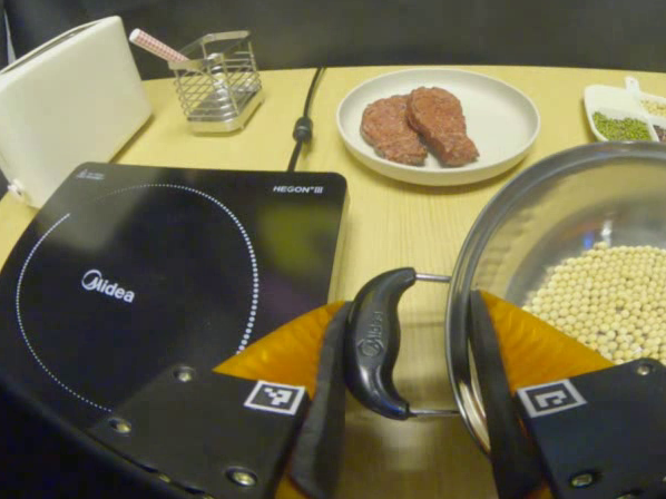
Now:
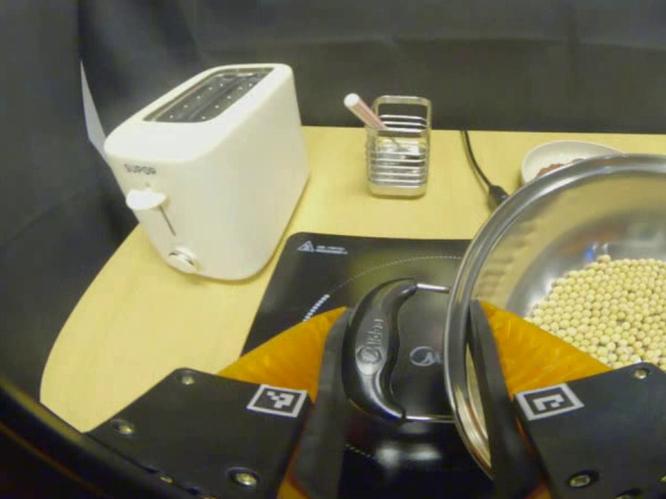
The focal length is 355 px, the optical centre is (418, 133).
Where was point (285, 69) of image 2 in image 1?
[113, 19]
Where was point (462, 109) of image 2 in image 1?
[326, 48]
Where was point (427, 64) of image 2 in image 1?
[280, 2]
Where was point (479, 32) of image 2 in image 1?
out of view
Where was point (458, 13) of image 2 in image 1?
out of view
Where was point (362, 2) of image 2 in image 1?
out of view
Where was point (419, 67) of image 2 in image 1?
[273, 6]
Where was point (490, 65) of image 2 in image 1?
out of view
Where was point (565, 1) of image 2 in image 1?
out of view
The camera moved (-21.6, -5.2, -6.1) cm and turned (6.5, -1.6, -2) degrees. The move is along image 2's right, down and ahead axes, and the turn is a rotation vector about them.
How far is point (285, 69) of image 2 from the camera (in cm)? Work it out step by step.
Match in image 1: (113, 19)
Lens distortion: too large to triangulate
Depth ≈ 40.1 cm
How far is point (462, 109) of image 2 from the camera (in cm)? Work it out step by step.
Match in image 1: (326, 48)
Lens distortion: too large to triangulate
Depth ≈ 65.0 cm
